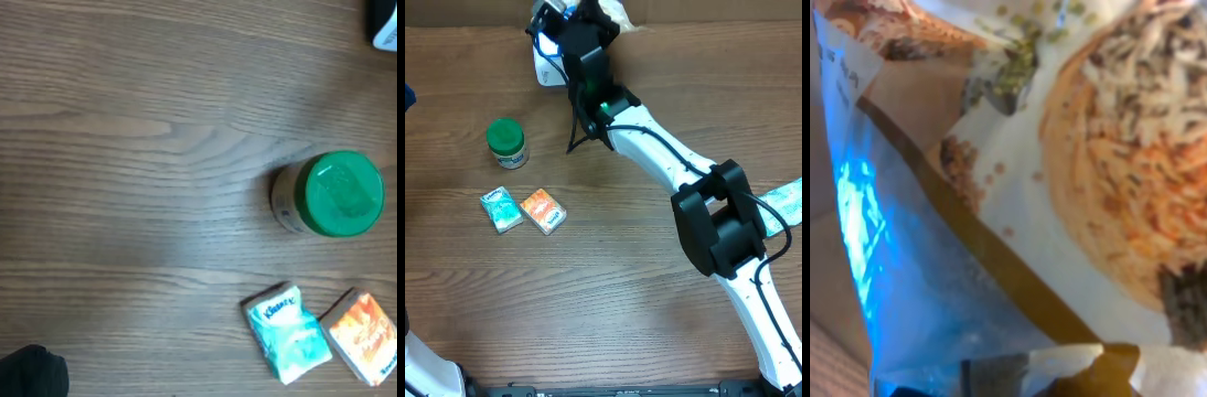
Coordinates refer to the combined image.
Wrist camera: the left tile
**What is the true 3D distance from pixel (102, 367) to pixel (3, 277)?**
0.106 metres

**how far away is pixel (14, 320) from the camera in this shot**
0.364 metres

**How much distance separates the camera from pixel (218, 382)?**
0.380 metres

**what depth is pixel (102, 367) at**
0.370 metres

**How far does pixel (218, 382) sit from pixel (221, 265)?**
0.103 metres

**Give the depth of pixel (3, 277) relative to the camera.**
0.364 metres

**Using depth, how far is pixel (14, 320) from pixel (250, 175)?**
0.225 metres

**i need the depth for pixel (139, 96)**
0.384 metres

